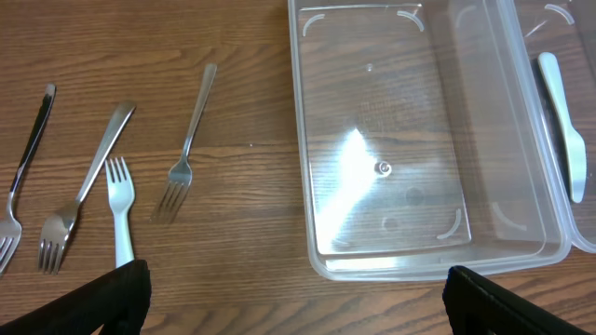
When laying out callouts, which side of the silver handle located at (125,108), right or left, is farther from the gripper? Answer: left
Relative to the silver handle, is steering to the right a move away from or toward it? Answer: away from
